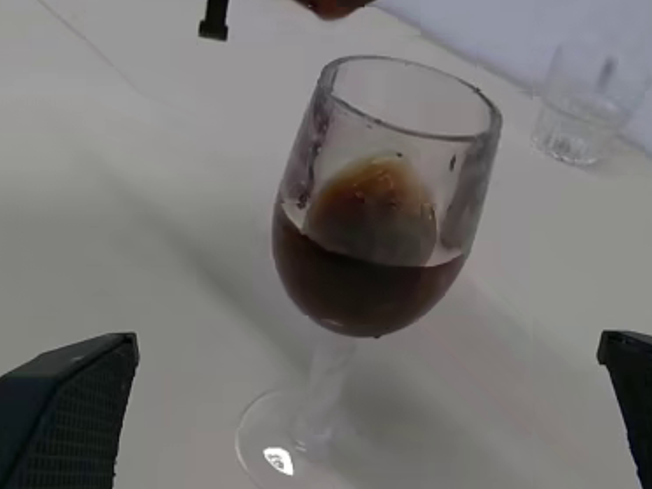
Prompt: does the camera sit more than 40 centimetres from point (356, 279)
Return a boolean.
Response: false

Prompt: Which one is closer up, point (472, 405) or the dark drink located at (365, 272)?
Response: the dark drink located at (365, 272)

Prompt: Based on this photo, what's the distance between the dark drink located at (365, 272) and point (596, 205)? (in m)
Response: roughly 0.424 metres

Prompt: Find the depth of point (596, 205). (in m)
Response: roughly 0.581 metres

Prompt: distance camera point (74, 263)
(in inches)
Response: roughly 15.3 inches

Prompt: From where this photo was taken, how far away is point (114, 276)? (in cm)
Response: roughly 38.8 centimetres

